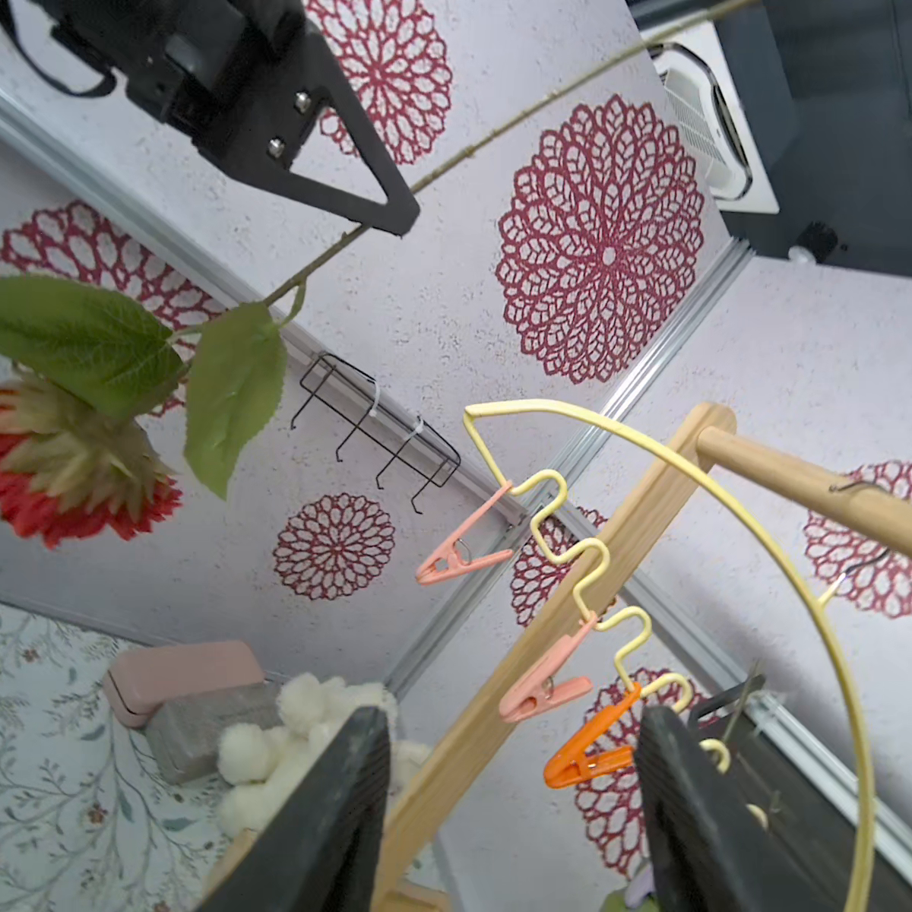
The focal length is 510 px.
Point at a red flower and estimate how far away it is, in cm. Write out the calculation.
Pixel: (602, 223)
Edges: (520, 340), (676, 129)
Apparent span = √((676 - 520)² + (340 - 129)²) = 262 px
Physical span ≈ 36.6 cm
Distance = focal length × physical span / apparent span = 510 × 36.6 / 262 = 71.2 cm
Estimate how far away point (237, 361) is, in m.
0.239
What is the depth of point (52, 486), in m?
0.228
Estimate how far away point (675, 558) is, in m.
0.696
